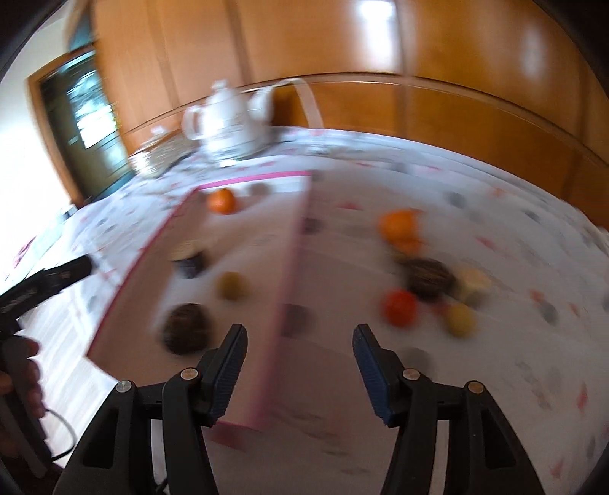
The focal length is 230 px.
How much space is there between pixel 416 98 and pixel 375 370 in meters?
0.463

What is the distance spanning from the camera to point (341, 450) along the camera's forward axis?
11.3 centimetres

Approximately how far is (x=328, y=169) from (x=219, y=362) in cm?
32.6

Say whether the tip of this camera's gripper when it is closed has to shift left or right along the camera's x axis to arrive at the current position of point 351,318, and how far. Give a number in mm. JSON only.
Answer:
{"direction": "right", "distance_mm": 41}

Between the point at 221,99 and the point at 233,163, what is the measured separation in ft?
0.496

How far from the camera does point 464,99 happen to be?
0.257 metres

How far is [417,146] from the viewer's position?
0.364 metres

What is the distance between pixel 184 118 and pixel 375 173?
2.468 feet

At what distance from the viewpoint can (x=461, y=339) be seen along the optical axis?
0.153 meters

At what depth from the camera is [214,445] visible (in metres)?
0.120

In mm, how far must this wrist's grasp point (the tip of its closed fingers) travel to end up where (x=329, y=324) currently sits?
57

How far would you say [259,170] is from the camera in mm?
361

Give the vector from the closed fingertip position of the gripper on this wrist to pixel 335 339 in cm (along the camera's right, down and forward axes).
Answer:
(2.6, 2.0, 4.2)

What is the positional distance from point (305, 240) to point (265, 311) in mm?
94

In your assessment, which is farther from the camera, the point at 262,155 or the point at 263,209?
the point at 262,155

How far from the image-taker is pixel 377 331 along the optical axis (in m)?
0.172

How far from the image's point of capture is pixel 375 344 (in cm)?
9.3

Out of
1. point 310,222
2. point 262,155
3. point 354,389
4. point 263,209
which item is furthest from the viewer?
point 262,155

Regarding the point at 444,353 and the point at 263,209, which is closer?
the point at 444,353

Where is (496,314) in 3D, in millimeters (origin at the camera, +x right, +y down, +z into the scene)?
(186, 46, 159)

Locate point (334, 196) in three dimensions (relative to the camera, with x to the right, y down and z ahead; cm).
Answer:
(4.8, -9.3, 30.4)

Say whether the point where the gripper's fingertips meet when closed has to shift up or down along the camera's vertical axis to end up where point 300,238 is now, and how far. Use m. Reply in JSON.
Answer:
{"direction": "up", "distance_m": 0.065}

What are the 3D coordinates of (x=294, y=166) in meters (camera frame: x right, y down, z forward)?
(-0.008, -0.157, 0.351)

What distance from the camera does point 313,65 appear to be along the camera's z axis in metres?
0.358

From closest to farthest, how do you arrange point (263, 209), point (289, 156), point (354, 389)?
1. point (354, 389)
2. point (263, 209)
3. point (289, 156)

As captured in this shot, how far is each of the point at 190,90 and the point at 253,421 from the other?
864mm
